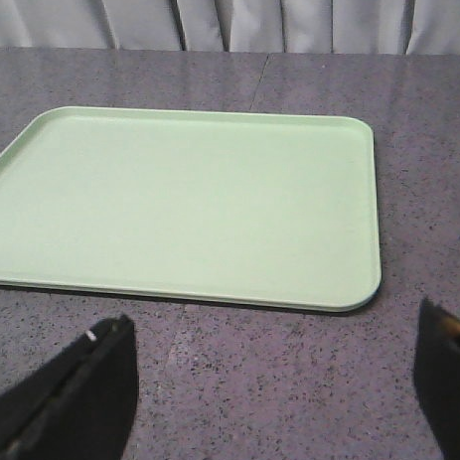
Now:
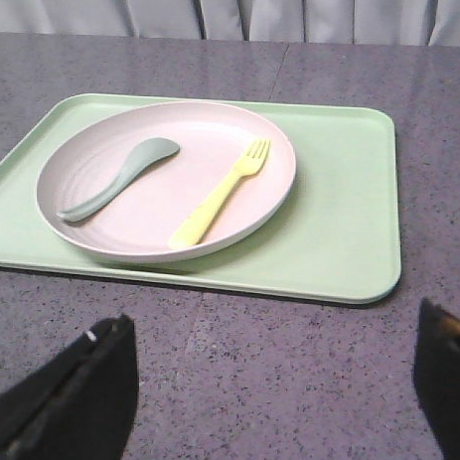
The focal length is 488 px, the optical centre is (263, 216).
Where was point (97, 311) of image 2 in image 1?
[77, 326]
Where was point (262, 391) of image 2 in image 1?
[245, 402]
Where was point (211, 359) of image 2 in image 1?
[192, 371]
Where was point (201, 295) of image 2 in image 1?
[182, 307]
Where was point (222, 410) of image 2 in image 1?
[204, 423]
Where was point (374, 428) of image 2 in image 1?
[356, 436]
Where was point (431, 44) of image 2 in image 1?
[408, 52]
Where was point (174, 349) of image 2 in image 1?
[155, 362]
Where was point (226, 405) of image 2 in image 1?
[208, 418]
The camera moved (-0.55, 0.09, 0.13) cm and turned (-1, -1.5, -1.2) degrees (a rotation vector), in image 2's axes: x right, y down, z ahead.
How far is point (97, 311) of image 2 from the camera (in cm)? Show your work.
In image 1: (77, 326)
Lens distortion: small
Without the rotation = (77, 326) rotated by (1, 1.5, 1.2) degrees = (90, 312)
Disparity in x = 90 - 97 = -7 px, too small to triangulate
Depth ≈ 35.5 cm
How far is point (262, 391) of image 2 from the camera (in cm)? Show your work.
In image 1: (245, 402)
Lens distortion: small
Without the rotation = (245, 402) rotated by (1, 1.5, 1.2) degrees = (254, 392)
Disparity in x = 254 - 262 = -8 px, too small to triangulate
Depth ≈ 30.3 cm
